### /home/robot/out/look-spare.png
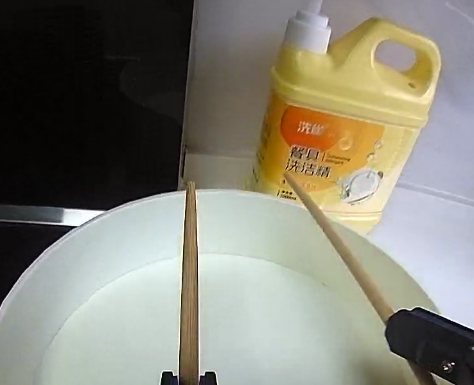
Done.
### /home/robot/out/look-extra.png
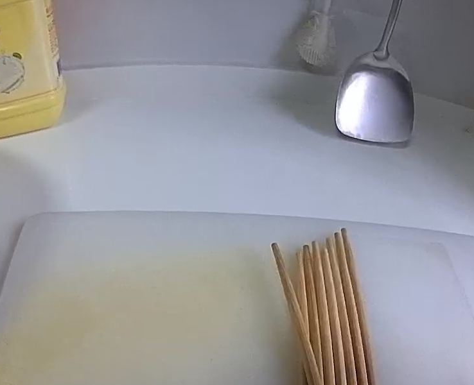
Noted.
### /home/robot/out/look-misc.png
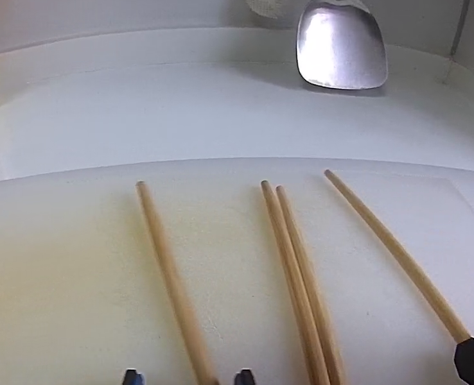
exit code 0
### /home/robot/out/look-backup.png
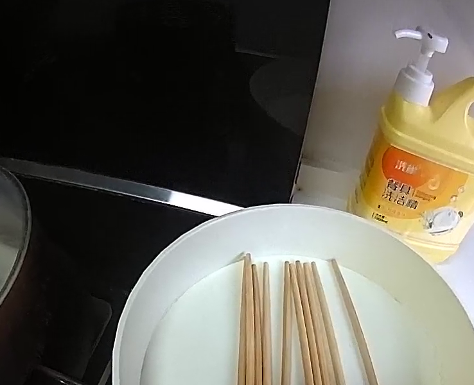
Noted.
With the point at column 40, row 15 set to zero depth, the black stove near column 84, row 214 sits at 85 mm.
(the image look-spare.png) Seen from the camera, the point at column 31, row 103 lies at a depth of 286 mm.
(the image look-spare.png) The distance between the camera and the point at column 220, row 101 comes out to 386 mm.
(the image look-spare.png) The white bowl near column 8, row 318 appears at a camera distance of 179 mm.
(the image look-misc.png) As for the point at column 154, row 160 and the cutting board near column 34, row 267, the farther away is the point at column 154, row 160.
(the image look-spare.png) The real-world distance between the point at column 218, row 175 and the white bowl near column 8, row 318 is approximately 274 mm.
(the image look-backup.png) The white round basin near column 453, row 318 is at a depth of 292 mm.
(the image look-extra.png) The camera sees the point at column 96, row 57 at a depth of 400 mm.
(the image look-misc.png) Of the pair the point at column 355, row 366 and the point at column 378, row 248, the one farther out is the point at column 378, row 248.
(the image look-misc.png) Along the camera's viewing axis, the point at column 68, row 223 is 176 mm out.
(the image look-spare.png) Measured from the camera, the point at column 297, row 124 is 303 mm away.
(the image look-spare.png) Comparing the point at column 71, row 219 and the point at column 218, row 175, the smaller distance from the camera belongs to the point at column 71, row 219.
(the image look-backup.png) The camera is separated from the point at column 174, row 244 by 298 mm.
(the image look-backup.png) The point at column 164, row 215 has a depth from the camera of 432 mm.
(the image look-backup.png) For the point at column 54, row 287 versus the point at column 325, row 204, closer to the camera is the point at column 54, row 287.
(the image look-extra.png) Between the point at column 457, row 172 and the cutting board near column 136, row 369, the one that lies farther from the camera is the point at column 457, row 172.
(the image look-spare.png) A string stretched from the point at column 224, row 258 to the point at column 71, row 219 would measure 152 mm.
